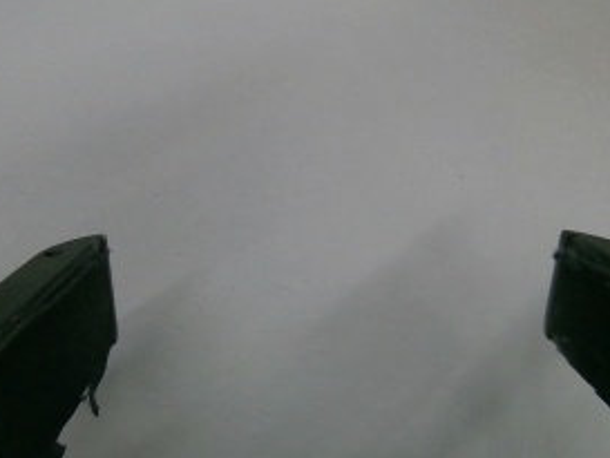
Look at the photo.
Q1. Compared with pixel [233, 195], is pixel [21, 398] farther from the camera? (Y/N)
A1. N.

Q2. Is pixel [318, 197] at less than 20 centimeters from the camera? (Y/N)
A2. Y.

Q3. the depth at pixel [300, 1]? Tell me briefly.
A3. 16.9 centimeters from the camera.

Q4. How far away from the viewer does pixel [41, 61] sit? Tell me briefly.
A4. Roughly 14.6 centimeters from the viewpoint.

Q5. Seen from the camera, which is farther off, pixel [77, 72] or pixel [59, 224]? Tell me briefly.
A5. Probably pixel [77, 72].

